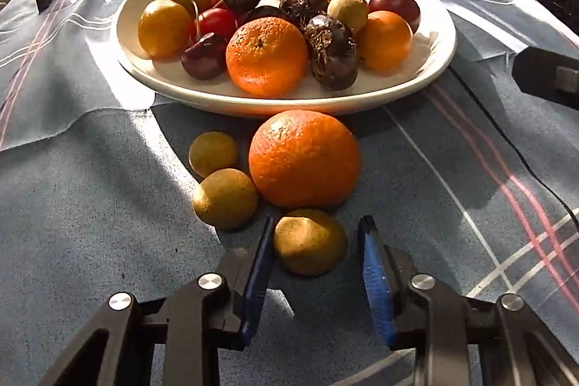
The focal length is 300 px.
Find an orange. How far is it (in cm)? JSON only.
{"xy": [303, 157], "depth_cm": 10.9}
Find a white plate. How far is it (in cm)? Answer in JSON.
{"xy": [431, 48], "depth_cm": 19.2}
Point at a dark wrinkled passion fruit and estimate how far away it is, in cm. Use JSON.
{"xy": [331, 42], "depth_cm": 14.4}
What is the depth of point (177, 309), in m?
0.06
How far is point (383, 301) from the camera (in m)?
0.08
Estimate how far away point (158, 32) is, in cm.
16.2
